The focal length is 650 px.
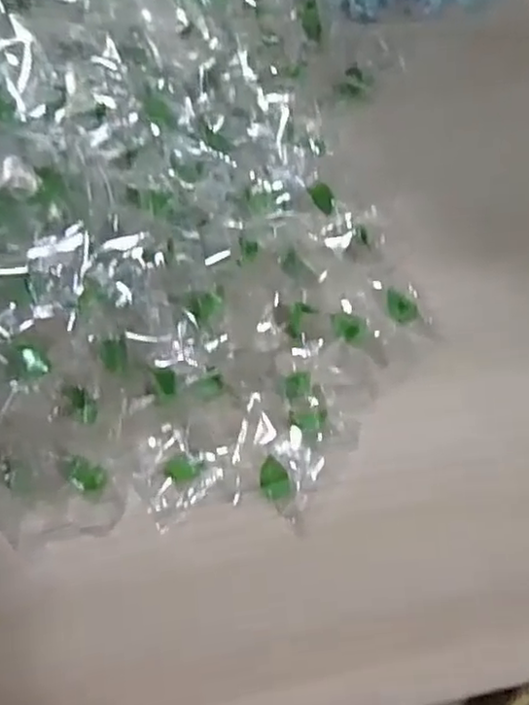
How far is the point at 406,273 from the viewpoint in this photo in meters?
0.535

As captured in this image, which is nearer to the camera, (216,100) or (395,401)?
(395,401)

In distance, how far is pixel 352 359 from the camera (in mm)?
485

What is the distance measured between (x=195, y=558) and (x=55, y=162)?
0.294 metres

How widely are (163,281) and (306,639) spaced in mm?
279

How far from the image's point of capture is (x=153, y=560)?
16.95 inches

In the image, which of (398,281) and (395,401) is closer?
(395,401)

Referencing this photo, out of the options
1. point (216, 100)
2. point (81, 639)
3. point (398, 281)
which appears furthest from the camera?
point (216, 100)

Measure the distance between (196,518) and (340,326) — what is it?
0.178 metres

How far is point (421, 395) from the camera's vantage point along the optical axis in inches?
18.68

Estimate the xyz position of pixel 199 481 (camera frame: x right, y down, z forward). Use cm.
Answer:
(-4.2, 8.7, 44.0)

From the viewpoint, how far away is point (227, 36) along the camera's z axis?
2.205 ft

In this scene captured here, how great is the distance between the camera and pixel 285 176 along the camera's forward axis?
22.66 inches

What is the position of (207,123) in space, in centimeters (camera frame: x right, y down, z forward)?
(-4.3, -18.6, 58.6)

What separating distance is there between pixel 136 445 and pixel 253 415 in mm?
83

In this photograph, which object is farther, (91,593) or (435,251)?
(435,251)

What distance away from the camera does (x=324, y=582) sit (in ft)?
1.512

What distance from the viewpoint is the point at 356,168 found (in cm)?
59.8

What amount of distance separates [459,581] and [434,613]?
2.9 cm

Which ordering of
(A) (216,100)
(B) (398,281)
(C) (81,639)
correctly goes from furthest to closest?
(A) (216,100) > (B) (398,281) > (C) (81,639)

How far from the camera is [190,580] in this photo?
1.437 feet

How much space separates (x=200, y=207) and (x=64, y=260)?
120 millimetres

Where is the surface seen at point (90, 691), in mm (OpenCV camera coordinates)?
(-103, 202, 383)
